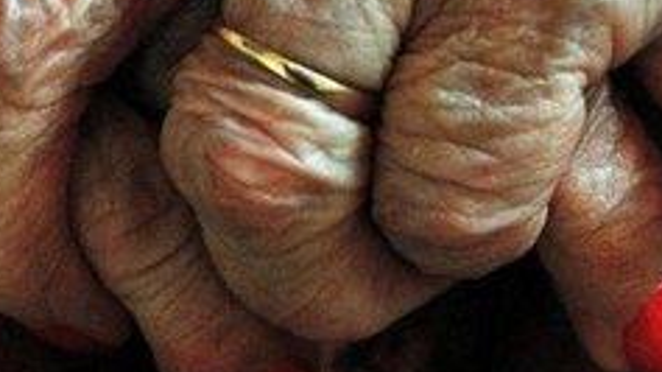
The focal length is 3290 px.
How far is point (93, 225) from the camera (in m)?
0.402
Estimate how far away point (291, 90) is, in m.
0.380
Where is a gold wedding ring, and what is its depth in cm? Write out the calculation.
Pixel: (300, 76)
Endpoints: (219, 32), (372, 110)
Apparent span = √((372 − 219)² + (110 − 32)²) = 172 px
True span ≈ 2.0 cm
Distance from the camera = focal length × true span / apparent span = 3290 × 2.0 / 172 = 38.3 cm
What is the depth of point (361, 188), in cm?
38.5
